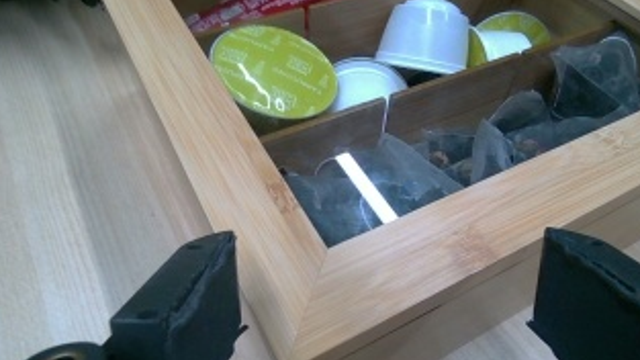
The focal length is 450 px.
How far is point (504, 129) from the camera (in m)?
0.211
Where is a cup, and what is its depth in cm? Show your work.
Position in the image: (424, 41)
Opposite edges: (387, 25), (466, 38)
Span in the image = √((466 − 387)² + (38 − 25)²) = 80 px
Physical span ≈ 3.8 cm
Distance from the camera = focal length × physical span ÷ span in the image = 450 × 3.8 ÷ 80 = 21.4 cm
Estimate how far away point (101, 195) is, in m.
0.227
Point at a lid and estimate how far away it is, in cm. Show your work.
Position in the image: (275, 72)
Opposite edges: (216, 43), (333, 102)
Span in the image = √((333 − 216)² + (102 − 43)²) = 131 px
Physical span ≈ 5.3 cm
Distance from the camera = focal length × physical span ÷ span in the image = 450 × 5.3 ÷ 131 = 18.2 cm
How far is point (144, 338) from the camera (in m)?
0.064
